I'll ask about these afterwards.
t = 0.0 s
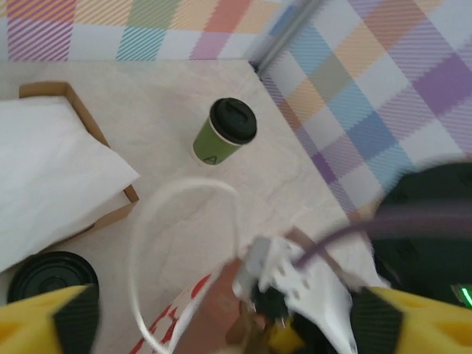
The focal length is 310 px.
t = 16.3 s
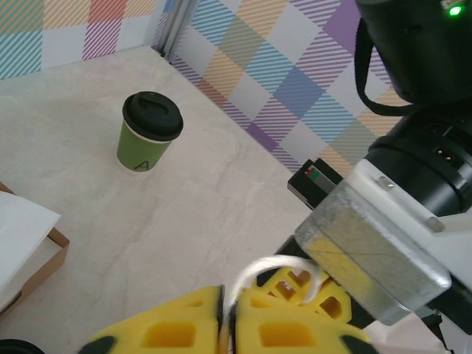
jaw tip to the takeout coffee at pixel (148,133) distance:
36.6 centimeters
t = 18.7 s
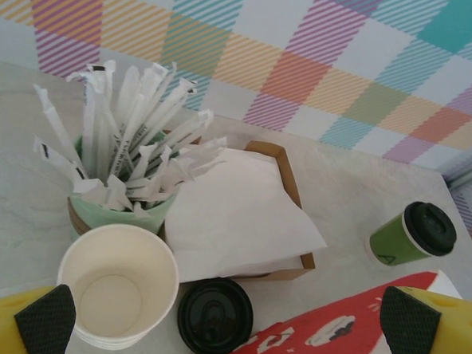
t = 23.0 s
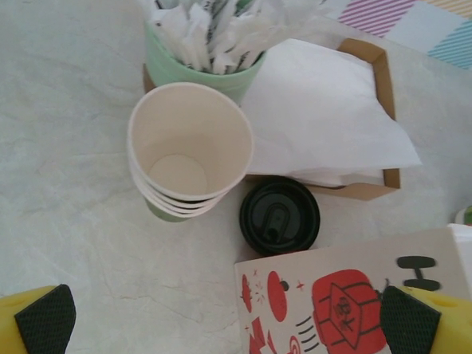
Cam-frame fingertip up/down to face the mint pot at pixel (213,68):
Up
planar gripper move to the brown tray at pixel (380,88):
Right 21.7 centimeters, up 0.3 centimeters
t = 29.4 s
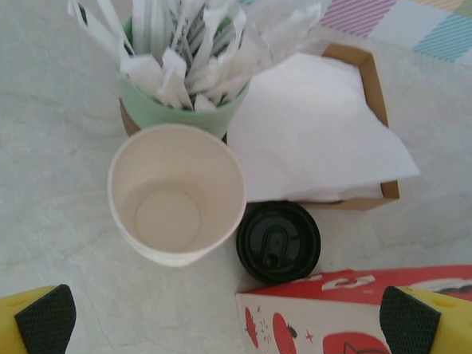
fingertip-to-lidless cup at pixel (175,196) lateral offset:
Left 4.8 centimeters
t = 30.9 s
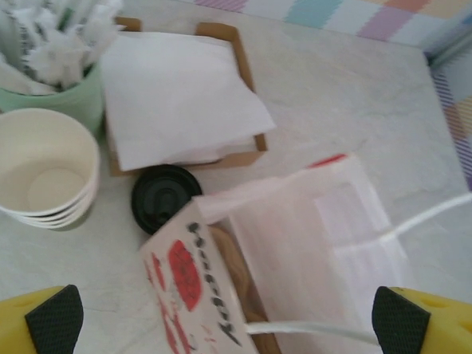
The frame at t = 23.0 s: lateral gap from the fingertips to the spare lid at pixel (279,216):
Right 6.3 centimeters
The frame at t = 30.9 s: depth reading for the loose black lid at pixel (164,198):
40.2 centimeters
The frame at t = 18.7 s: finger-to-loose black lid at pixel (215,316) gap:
31.4 centimeters
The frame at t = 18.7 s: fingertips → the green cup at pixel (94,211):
20.9 centimeters
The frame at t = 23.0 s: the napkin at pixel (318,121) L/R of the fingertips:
Right
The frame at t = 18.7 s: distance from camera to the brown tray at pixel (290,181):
50.3 centimeters
